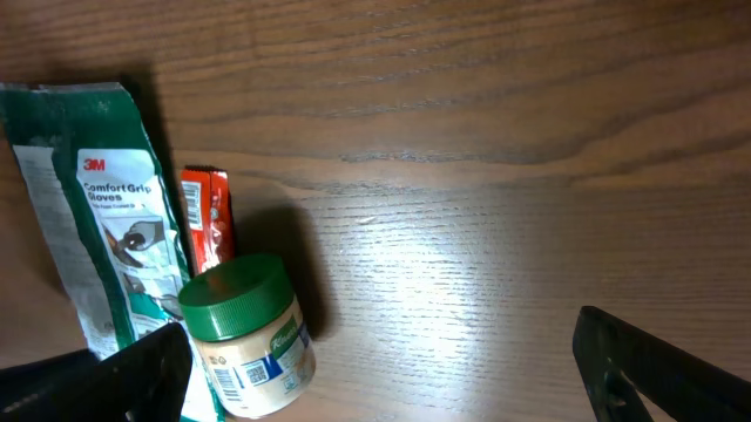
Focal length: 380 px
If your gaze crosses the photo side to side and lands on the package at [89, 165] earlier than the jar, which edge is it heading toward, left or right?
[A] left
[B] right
B
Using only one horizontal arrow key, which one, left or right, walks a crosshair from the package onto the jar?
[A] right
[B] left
A
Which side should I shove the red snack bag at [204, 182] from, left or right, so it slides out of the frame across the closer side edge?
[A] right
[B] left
A
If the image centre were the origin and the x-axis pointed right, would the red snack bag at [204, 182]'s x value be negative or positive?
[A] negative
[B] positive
A
